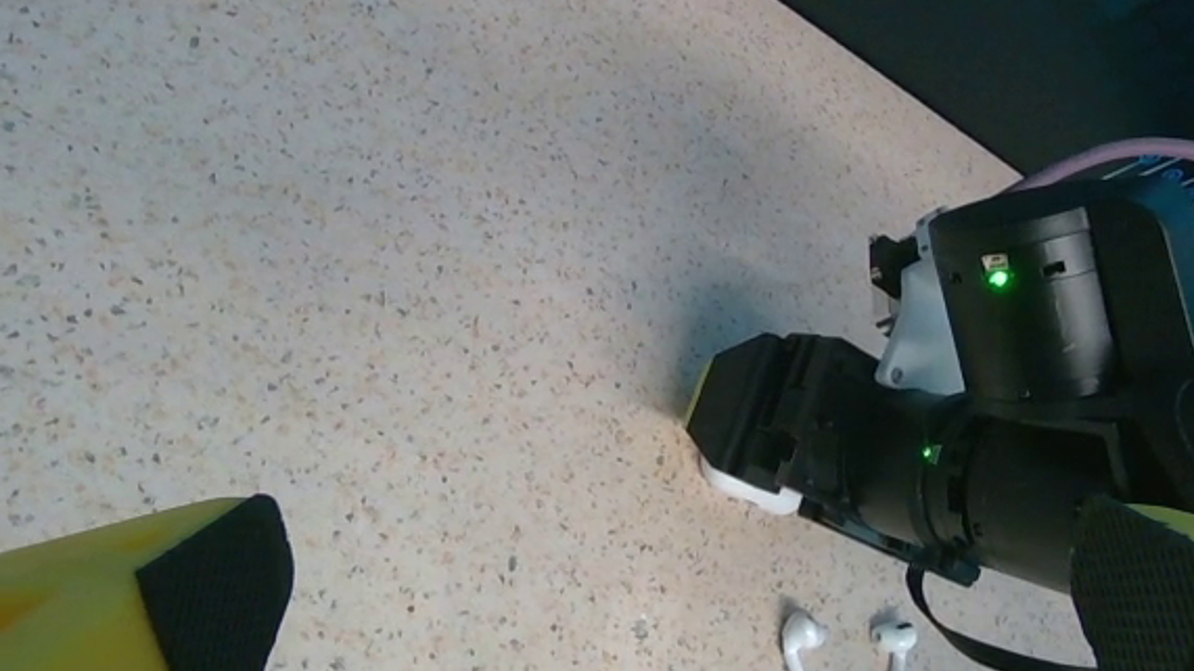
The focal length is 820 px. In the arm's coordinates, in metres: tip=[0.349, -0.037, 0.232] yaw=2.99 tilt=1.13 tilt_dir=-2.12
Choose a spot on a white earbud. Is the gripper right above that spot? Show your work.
White earbud: pixel (801, 634)
Where the gripper would land: (225, 638)
Offset right in the image ≈ 0.236 m
Offset up in the image ≈ 0.013 m
Image right, in the arm's axes = (cos(yaw), sin(yaw)) = (cos(2.99), sin(2.99)) = (-0.989, 0.151)
Image up, in the arm's axes = (-sin(yaw), cos(yaw)) = (-0.151, -0.989)
Move = offset right · image right + offset up · image up = 0.236 · (-0.989, 0.151) + 0.013 · (-0.151, -0.989) = (-0.235, 0.023) m
Goal = tip + move = (0.349, -0.037) + (-0.235, 0.023) = (0.114, -0.014) m
Length of the move = √((-0.235)² + 0.023²) = 0.236 m
Lined up (within 0.02 m)? 0.236 ≥ 0.02, so no
